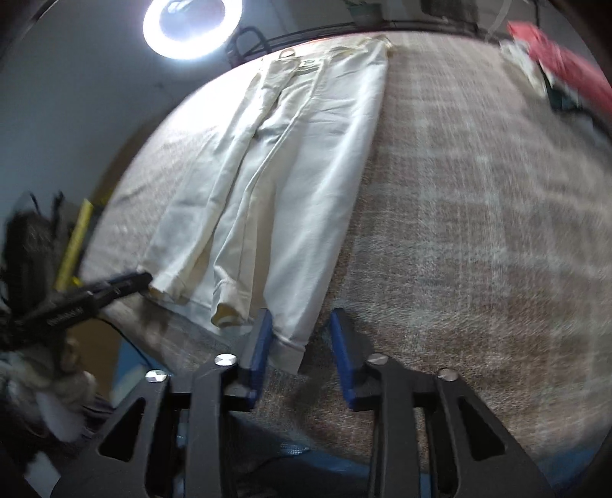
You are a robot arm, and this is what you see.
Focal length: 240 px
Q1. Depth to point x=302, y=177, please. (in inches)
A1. About 6.4 inches from the camera.

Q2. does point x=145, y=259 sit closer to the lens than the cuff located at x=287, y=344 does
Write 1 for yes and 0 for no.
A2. 0

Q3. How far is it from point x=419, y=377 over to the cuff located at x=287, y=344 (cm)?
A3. I get 6.7 centimetres.

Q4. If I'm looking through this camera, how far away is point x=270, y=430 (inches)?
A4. About 4.1 inches from the camera.

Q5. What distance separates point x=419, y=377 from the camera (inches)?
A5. 2.6 inches, roughly.

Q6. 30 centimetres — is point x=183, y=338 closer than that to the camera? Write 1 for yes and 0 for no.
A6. 1

